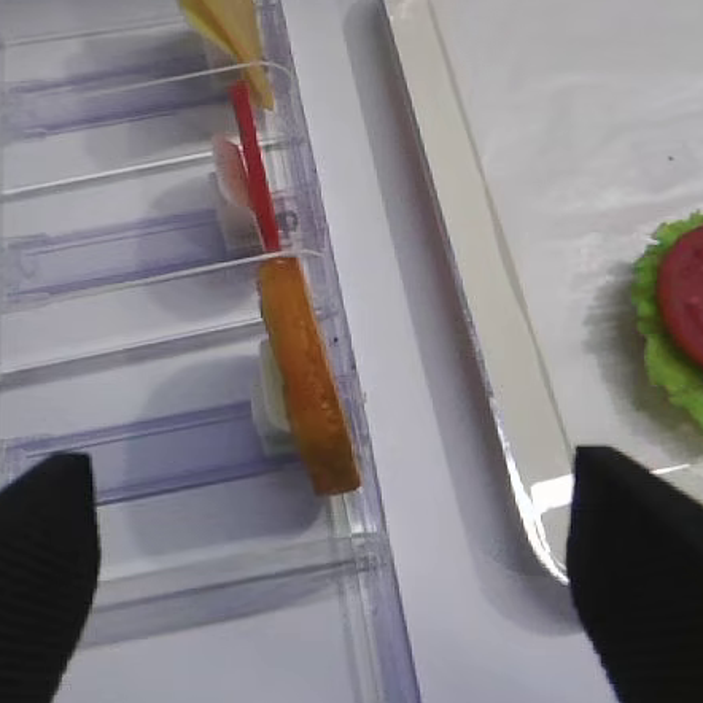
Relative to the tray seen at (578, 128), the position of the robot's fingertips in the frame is lower.
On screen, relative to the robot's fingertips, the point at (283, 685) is lower.
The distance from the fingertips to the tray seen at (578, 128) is 13.8 inches.
